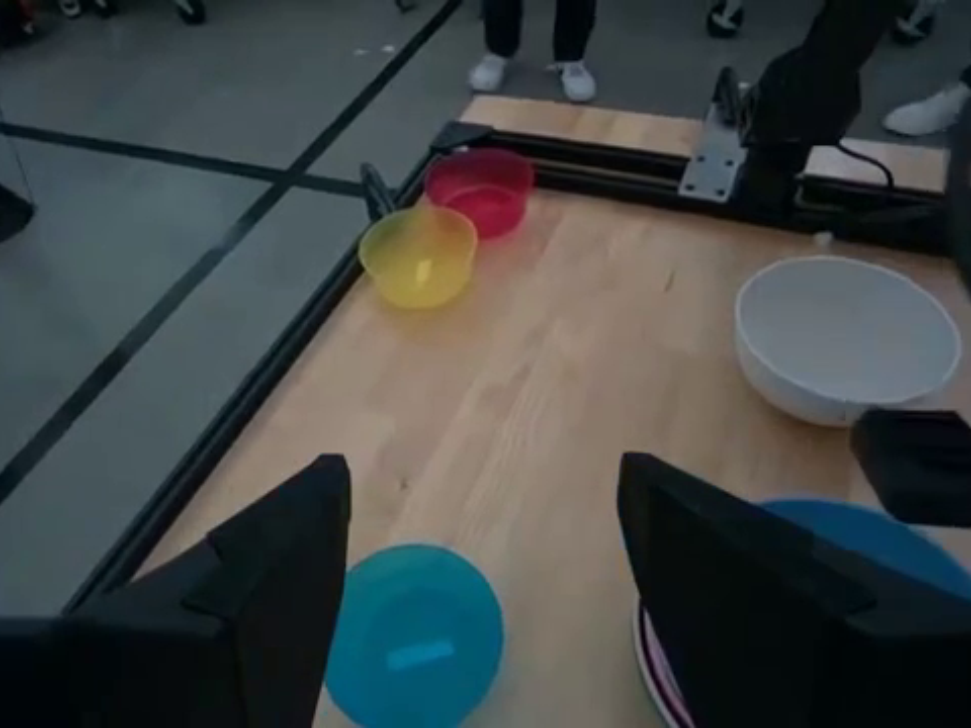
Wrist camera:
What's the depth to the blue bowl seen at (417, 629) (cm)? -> Depth: 45.1 centimeters.
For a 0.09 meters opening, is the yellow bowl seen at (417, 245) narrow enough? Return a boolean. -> False
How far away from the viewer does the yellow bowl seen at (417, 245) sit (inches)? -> 28.1 inches.
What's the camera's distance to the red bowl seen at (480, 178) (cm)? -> The depth is 77.0 centimeters.
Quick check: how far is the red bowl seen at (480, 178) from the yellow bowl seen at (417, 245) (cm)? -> 12.9 centimeters
